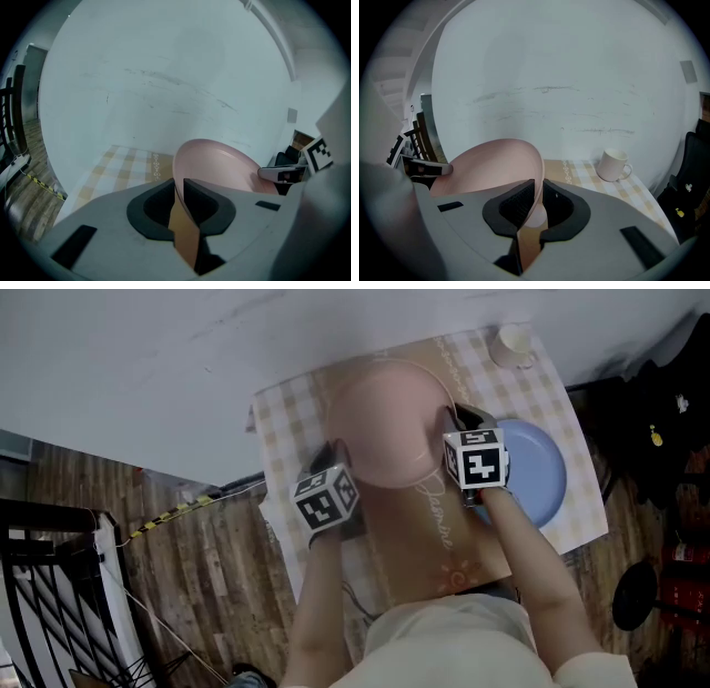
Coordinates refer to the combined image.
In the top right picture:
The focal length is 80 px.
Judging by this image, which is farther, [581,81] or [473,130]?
[473,130]

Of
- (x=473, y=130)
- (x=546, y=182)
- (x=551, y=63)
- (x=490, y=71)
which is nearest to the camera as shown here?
(x=546, y=182)

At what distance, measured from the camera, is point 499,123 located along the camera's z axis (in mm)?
345

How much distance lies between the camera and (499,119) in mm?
338

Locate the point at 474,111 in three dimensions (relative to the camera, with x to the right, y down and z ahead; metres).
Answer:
(-0.313, -0.140, 0.346)

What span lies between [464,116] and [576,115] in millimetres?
559

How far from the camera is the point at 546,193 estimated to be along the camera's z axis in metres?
0.09

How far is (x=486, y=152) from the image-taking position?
0.662 ft

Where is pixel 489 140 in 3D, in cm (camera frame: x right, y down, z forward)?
(-24.1, 0.6, 38.5)

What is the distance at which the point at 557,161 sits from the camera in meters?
0.34

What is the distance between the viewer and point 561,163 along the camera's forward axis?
329mm

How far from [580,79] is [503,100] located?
304mm

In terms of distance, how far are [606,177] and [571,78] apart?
35.6cm

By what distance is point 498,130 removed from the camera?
1.176 ft

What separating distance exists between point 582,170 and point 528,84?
0.38 metres

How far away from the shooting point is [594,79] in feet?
0.74

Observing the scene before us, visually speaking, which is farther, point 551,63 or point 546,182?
point 551,63
